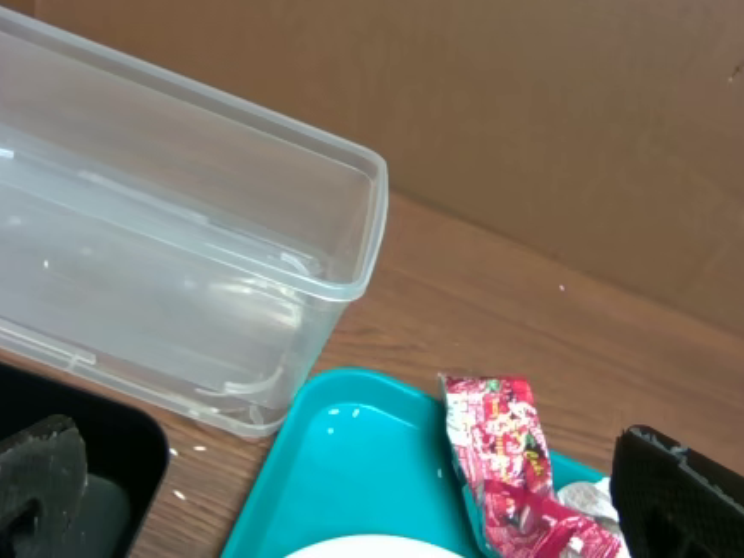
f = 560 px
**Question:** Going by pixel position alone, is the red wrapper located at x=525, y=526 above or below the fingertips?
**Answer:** The red wrapper located at x=525, y=526 appears below the fingertips in the 2D image.

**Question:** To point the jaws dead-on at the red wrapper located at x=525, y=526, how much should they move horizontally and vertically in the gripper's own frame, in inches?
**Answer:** Go 3.4 in right and 6.6 in down.

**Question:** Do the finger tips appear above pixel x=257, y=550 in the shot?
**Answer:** Yes.

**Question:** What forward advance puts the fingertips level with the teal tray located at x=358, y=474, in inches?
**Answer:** Around 5.6 in to go.

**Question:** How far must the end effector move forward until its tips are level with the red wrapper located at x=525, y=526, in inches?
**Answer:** Something like 4.5 in.

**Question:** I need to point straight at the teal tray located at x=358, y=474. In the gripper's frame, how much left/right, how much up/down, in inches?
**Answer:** Move the gripper 0.2 in right and 6.4 in down.

